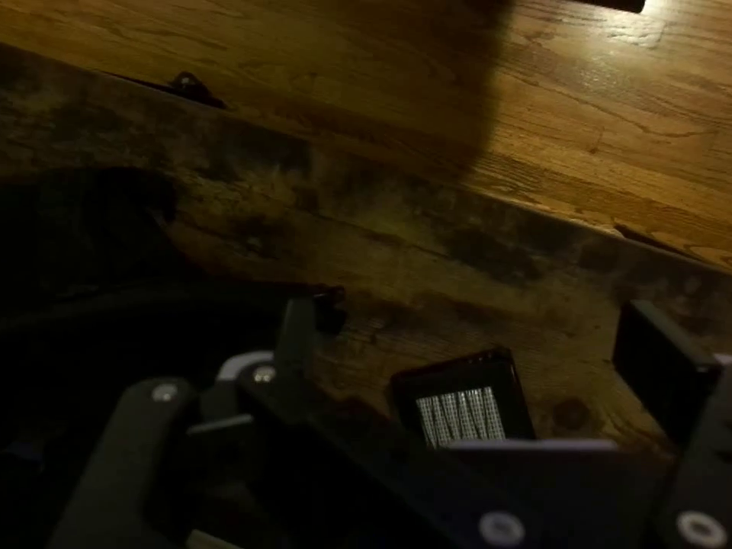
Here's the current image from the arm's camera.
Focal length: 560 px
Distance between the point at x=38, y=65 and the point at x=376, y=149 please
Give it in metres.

0.806 metres

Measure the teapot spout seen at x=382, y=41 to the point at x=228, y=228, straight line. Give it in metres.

Not in the image

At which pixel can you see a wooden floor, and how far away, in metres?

x=673, y=137, 1.097 metres

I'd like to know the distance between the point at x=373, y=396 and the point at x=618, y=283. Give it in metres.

0.200 metres

